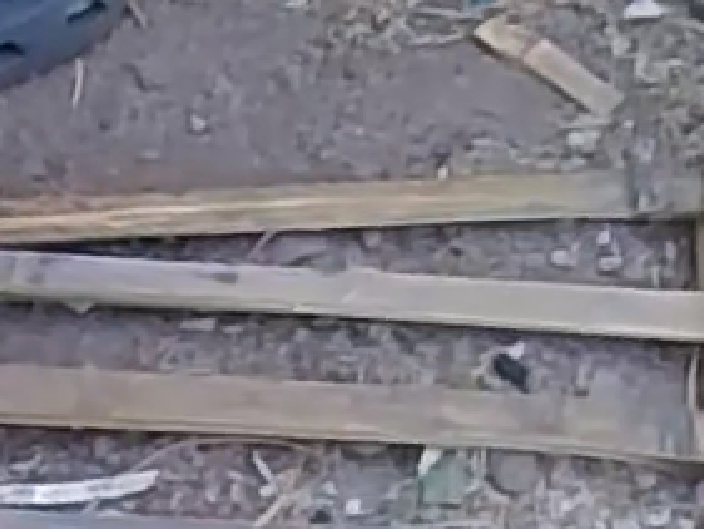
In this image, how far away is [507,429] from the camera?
0.521 metres

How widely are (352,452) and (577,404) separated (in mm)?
80

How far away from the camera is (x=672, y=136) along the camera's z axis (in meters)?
0.631

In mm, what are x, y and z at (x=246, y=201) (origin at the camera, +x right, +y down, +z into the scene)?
(-41, -24, 589)

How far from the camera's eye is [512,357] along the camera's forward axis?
22.13 inches

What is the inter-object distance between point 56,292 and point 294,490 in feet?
0.390

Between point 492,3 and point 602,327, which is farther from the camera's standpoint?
point 492,3

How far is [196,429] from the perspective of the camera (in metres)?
0.525

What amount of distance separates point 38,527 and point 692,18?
365 millimetres

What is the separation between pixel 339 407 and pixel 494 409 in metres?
0.053

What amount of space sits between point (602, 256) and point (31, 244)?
22.1cm

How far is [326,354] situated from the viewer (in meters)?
0.570

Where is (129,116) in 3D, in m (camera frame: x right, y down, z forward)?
(-0.095, -0.063, 0.641)

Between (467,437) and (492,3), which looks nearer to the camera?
(467,437)

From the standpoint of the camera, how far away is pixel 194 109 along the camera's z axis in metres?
0.642

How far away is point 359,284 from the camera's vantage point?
0.561 metres

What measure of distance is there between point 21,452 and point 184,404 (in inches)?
2.66

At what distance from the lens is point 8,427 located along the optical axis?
1.789ft

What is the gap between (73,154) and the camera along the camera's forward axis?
2.068 ft

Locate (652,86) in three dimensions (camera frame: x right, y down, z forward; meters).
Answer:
(0.128, -0.076, 0.651)
